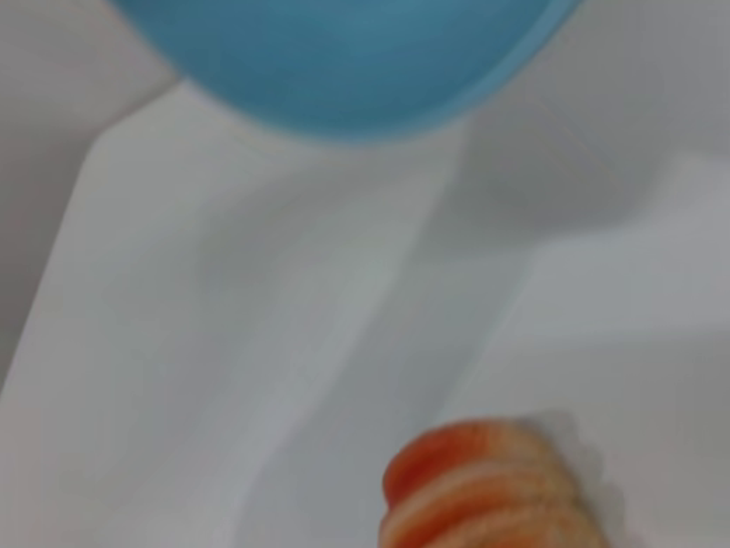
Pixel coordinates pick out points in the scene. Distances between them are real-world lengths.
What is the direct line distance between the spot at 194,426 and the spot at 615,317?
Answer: about 245 mm
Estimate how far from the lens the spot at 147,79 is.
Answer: about 629 mm
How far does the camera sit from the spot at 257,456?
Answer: about 399 mm
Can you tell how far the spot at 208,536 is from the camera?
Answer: about 404 mm
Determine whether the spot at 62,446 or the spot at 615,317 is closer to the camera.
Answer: the spot at 615,317
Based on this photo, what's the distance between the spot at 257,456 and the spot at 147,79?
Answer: about 344 mm
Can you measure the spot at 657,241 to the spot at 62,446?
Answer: about 414 mm
